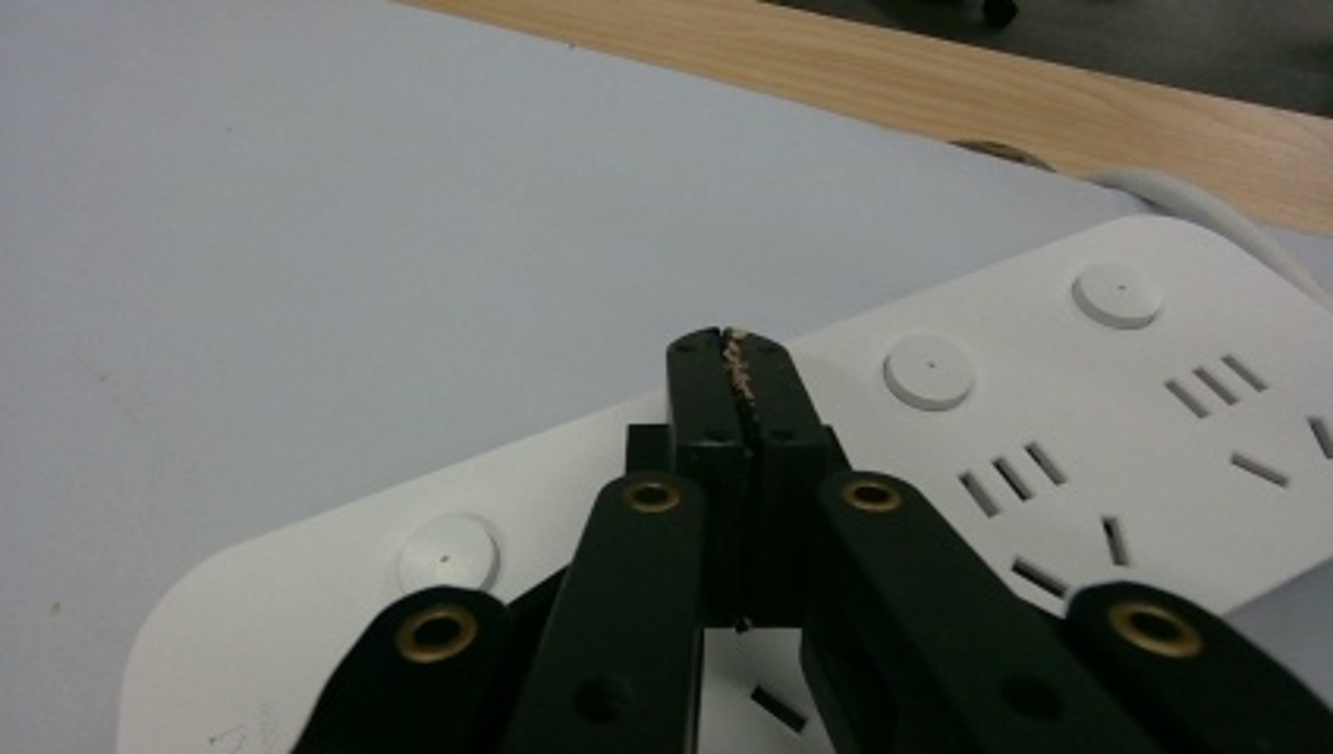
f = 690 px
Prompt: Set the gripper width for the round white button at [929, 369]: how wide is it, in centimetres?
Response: 1.5 centimetres

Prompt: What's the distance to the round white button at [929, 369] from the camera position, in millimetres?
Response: 115 millimetres

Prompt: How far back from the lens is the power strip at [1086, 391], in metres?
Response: 0.114 metres

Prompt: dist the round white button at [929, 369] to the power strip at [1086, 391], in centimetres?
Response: 2.6 centimetres

